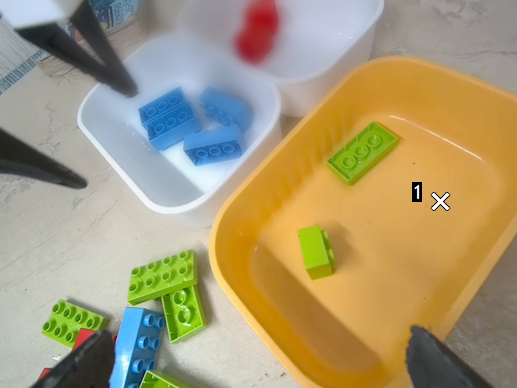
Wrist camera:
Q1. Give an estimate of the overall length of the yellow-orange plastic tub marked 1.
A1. 9.6 in

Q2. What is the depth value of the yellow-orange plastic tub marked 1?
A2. 10.3 in

